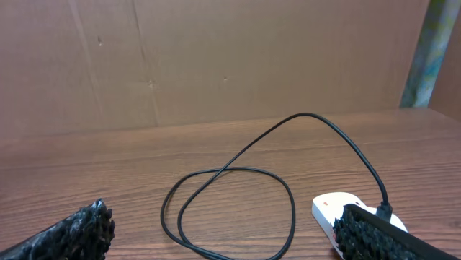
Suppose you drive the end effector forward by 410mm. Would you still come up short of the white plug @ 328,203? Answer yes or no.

no

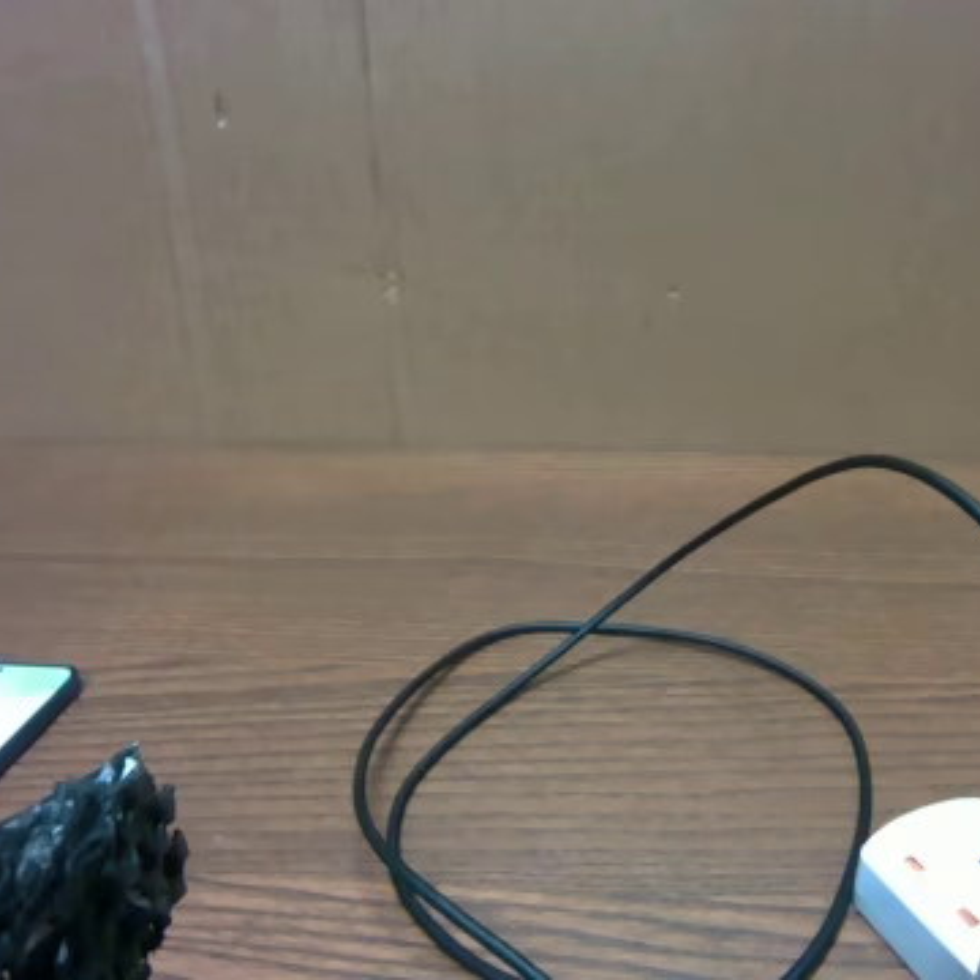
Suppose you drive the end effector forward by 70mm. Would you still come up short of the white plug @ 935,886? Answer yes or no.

yes

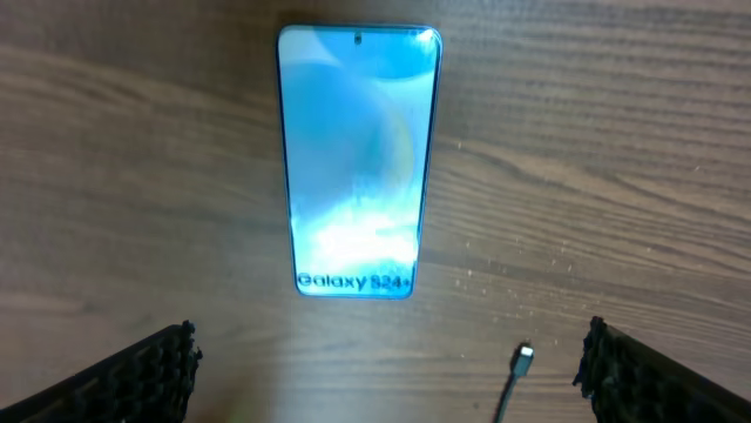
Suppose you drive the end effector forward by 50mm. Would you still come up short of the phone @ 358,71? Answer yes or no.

yes

